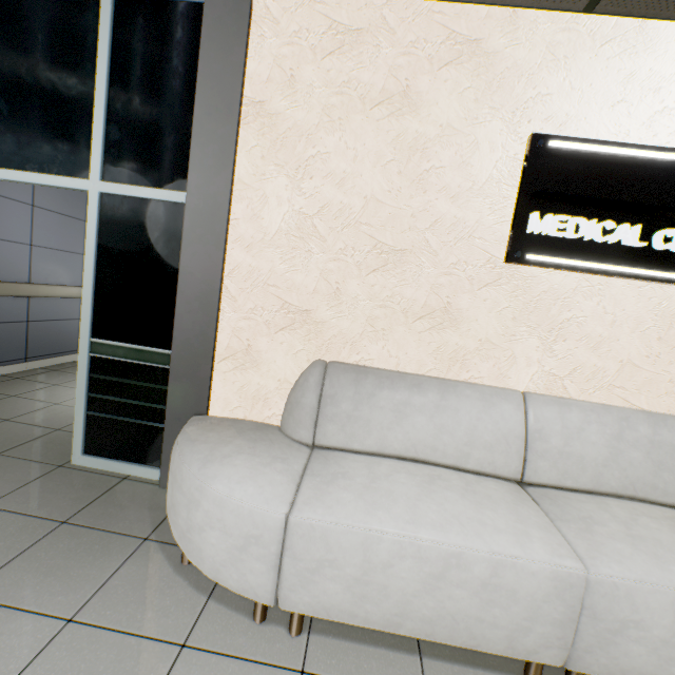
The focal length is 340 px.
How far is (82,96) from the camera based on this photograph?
2.28 m

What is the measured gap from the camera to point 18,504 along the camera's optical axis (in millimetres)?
2037

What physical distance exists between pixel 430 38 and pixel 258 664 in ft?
10.8

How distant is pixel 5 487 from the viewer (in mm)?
2166

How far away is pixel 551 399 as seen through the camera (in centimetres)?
201

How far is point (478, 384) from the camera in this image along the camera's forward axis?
6.78 ft

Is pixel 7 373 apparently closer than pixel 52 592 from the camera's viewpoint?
No

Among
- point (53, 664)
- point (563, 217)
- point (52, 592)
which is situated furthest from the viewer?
point (563, 217)

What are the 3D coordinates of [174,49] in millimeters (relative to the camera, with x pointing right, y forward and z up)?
(-1065, 2205, 1885)

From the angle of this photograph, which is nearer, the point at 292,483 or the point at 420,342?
the point at 292,483

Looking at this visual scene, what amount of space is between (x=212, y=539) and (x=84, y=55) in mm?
3098

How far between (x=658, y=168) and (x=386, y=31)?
1.77 m

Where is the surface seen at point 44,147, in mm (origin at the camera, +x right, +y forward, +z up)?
(-2027, 2338, 1319)

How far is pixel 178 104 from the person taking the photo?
224cm

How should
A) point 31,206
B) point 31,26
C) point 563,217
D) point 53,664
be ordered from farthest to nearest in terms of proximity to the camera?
point 31,206 → point 31,26 → point 563,217 → point 53,664

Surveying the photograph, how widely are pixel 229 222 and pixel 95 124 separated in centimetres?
114

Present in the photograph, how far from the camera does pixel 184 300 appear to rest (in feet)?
7.39

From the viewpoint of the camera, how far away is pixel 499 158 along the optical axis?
6.69 ft

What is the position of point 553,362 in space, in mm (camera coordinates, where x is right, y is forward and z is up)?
(1359, 2127, -156)

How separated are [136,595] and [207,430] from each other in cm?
79

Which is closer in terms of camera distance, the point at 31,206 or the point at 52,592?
the point at 52,592

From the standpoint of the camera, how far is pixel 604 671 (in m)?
1.35

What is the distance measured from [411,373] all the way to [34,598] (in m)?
2.11
